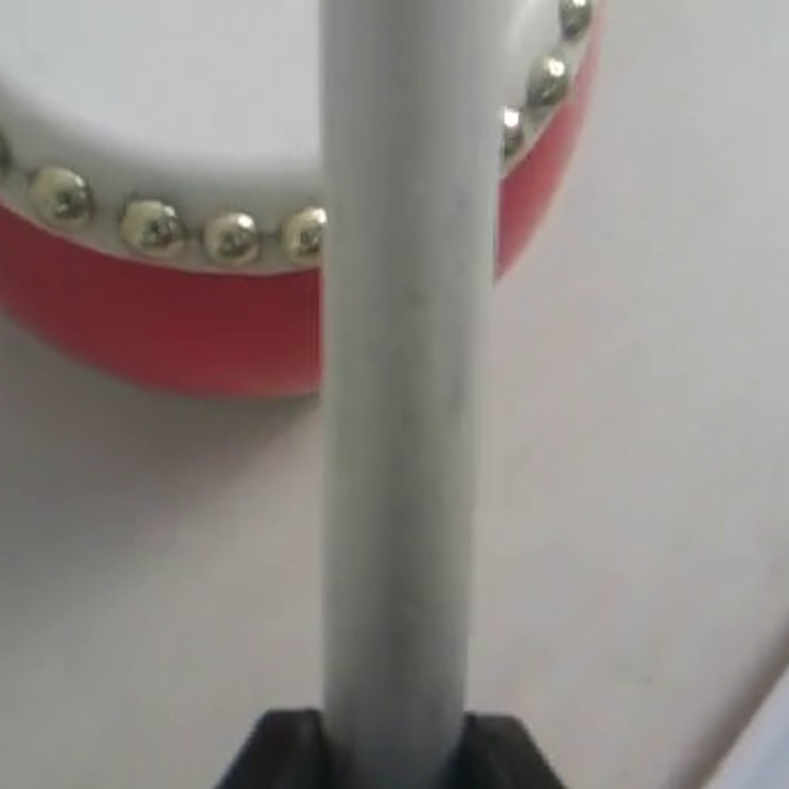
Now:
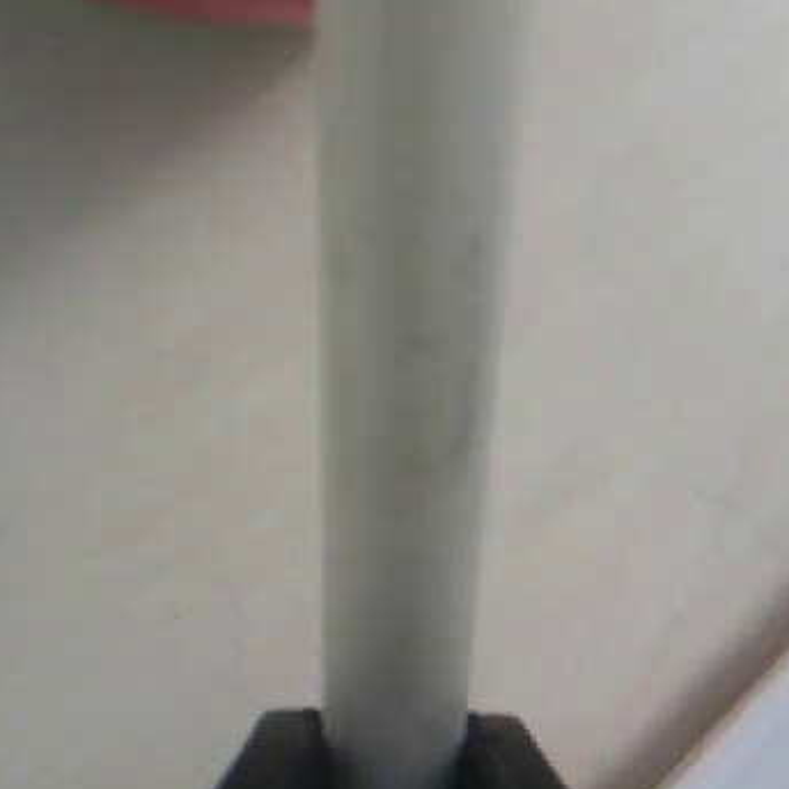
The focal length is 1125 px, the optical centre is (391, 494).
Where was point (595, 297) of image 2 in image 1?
[516, 546]
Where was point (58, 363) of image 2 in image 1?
[157, 627]
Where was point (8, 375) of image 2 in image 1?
[125, 638]
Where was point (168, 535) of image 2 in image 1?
[236, 738]
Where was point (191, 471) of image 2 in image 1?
[248, 691]
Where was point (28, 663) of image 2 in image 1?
out of view
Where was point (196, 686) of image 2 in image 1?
out of view
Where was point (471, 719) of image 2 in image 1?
on the gripper
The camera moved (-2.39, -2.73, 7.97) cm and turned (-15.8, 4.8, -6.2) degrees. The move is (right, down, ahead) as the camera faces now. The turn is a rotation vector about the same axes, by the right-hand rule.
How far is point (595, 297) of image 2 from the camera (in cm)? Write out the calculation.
In image 1: (516, 546)
Lens distortion: small
Without the rotation = (516, 546) rotated by (15.8, -4.8, 6.2) degrees = (433, 241)
Parallax in x = 433 - 595 = -162 px
Pixels from centre = 433 - 391 = 42 px
Depth = (focal length * move right - pixels from centre * move ahead) / parallax = (1125 * (-2.39) - 42 * 7.97) / (-162) = (-2688.75 - 334.74) / (-162) = -3023.49 / (-162) = 18.7 cm
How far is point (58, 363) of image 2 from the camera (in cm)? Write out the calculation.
In image 1: (157, 627)
Lens distortion: small
Without the rotation = (157, 627) rotated by (15.8, -4.8, 6.2) degrees = (57, 282)
Parallax in y = 282 - 363 = -81 px
Pixels from centre = 282 - 494 = -212 px
Depth = (focal length * move down - pixels from centre * move ahead) / parallax = (1125 * (-2.73) - (-212) * 7.97) / (-81) = (-3071.25 - (-1689.64)) / (-81) = -1381.61 / (-81) = 17.1 cm
